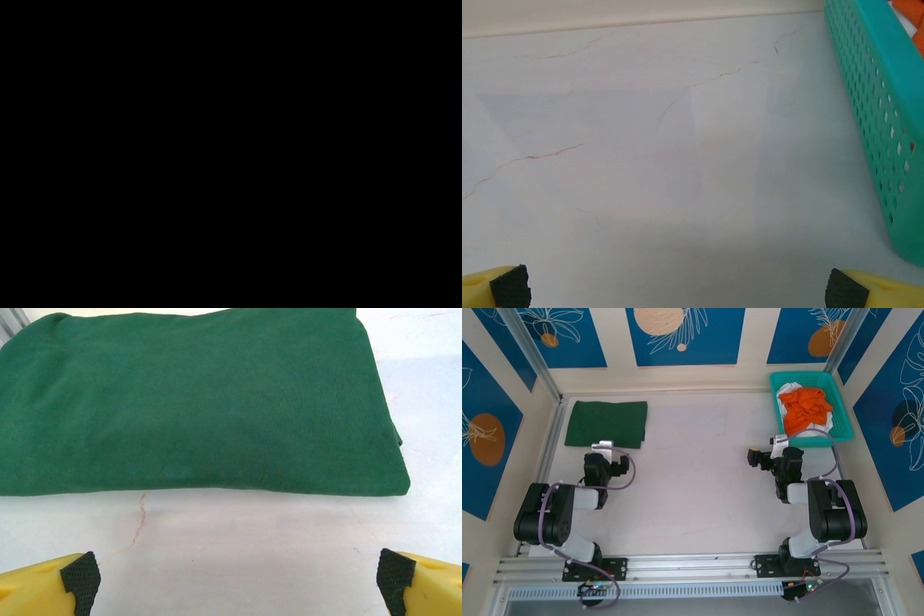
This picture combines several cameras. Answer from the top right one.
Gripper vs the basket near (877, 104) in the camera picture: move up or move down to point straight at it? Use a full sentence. In image space, the end effector points at the basket near (877, 104) after moving up.
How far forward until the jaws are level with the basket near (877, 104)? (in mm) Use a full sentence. Counting only the direction the gripper points, the basket near (877, 104) is ahead of the jaw tips by 96 mm.
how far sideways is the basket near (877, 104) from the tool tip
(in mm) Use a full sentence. I need to move sideways to line up with the basket near (877, 104), and the move is 109 mm right.
